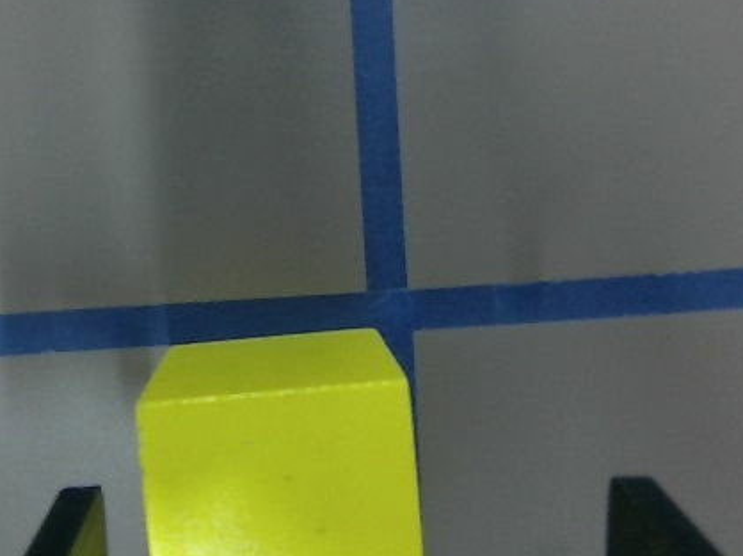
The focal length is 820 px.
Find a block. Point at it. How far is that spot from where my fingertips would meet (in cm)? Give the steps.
Where the fingertips would meet: pixel (351, 501), depth: about 16.0 cm
Block: pixel (279, 459), depth: about 14.8 cm
Ahead = object depth - fingertip depth = 14.8 - 16.0 = -1.2 cm
Right of the fingertips: about -1.4 cm
Down from the fingertips: about -1.2 cm
Straight-line distance = sqrt(ahead^2 + right^2 + down^2) = sqrt((-1.2)^2 + (-1.4)^2 + (-1.2)^2) = 2.2 cm
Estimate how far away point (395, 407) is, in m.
0.148
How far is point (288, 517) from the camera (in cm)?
14.8
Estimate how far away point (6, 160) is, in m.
0.194
